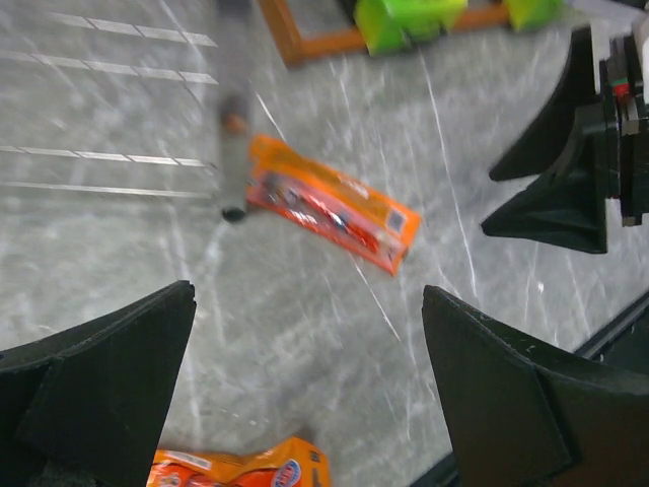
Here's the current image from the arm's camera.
Is the point at (563, 86) nearer the camera than the point at (562, 461) is? Write 1 for yes and 0 for no.

0

Is the point at (608, 304) nearer the camera than the point at (556, 423) is? Write 1 for yes and 0 for no.

0

Is the point at (179, 112) nearer the camera than the point at (483, 36) is? Write 1 for yes and 0 for no.

1

